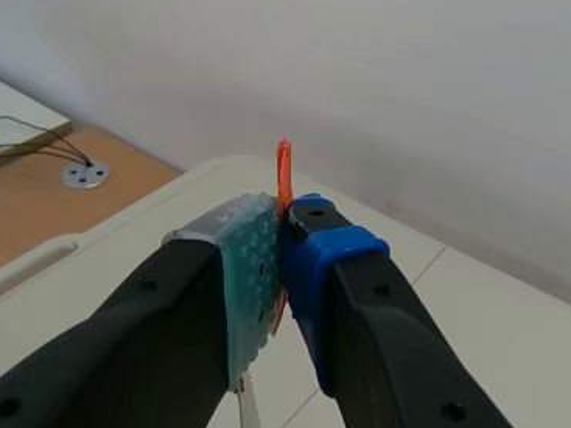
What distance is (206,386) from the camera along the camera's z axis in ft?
0.331

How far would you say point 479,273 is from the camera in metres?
0.541

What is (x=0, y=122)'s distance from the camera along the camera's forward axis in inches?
43.90

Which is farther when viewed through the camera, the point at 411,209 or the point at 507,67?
the point at 411,209

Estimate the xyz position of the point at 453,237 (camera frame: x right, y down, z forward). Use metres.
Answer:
(0.207, 0.029, 0.736)

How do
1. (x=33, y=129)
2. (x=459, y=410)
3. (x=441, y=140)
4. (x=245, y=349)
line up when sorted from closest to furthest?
1. (x=459, y=410)
2. (x=245, y=349)
3. (x=441, y=140)
4. (x=33, y=129)

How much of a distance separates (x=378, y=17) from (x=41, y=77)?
75.9cm

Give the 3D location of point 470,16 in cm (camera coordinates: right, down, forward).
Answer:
(18.1, -19.4, 57.8)

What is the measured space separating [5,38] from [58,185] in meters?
0.372

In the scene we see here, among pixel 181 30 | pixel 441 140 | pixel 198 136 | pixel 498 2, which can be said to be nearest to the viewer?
pixel 498 2

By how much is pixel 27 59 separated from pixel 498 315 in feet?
3.292

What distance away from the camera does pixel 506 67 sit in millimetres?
580

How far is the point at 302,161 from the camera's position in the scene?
2.738ft

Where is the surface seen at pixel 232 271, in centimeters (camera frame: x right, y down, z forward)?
(-0.9, 1.0, 10.8)

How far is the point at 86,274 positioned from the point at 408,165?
382 mm

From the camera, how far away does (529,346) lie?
47.8 centimetres

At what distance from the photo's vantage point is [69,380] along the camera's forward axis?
2.79 inches

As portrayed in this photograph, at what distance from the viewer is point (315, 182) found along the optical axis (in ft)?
2.141

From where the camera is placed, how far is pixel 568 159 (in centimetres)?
58.7

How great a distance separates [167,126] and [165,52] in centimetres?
13.5

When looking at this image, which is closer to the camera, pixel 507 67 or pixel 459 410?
pixel 459 410

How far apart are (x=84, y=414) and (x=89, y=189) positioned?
968 millimetres

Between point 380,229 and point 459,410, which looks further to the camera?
point 380,229
